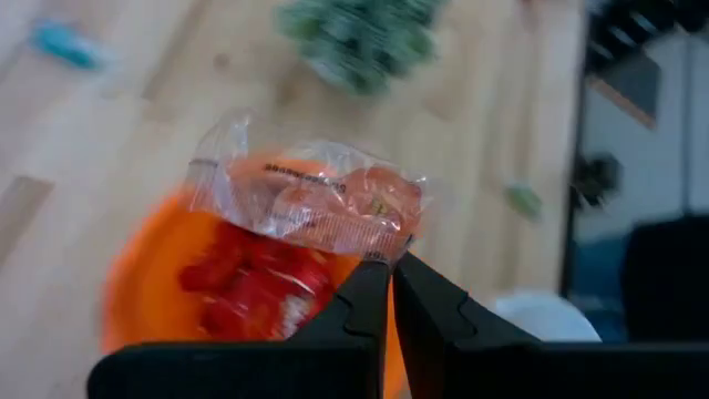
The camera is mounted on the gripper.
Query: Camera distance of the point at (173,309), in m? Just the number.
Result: 0.231
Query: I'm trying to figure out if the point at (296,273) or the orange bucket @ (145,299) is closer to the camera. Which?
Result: orange bucket @ (145,299)
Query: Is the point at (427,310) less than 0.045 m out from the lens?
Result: No
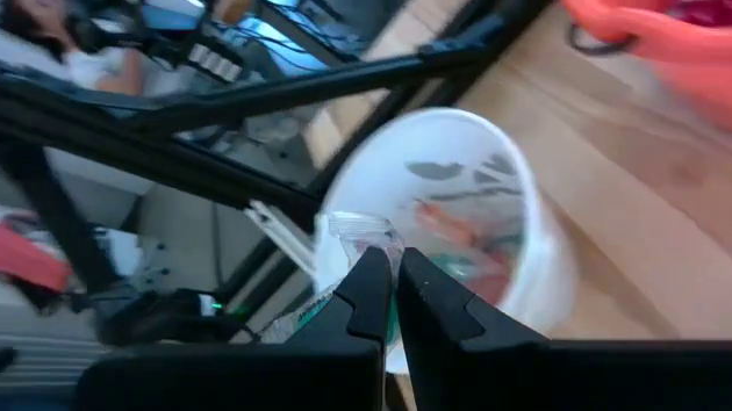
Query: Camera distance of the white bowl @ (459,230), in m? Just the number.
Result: 0.254
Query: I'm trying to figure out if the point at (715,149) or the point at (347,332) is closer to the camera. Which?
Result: point at (347,332)
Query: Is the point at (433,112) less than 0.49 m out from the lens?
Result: Yes
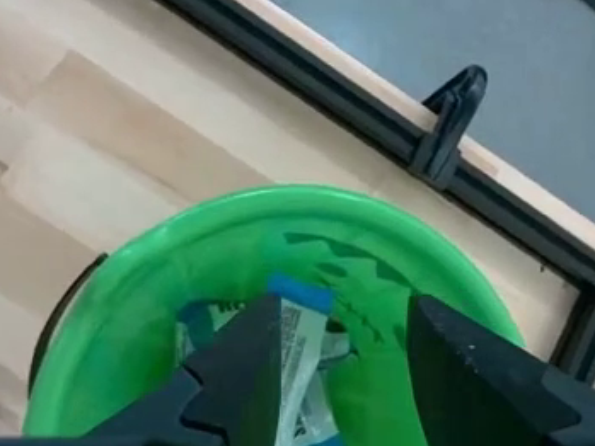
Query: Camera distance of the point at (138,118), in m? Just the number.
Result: 0.314
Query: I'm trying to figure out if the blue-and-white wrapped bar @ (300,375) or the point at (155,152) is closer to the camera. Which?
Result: blue-and-white wrapped bar @ (300,375)
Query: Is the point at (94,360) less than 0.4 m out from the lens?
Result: Yes
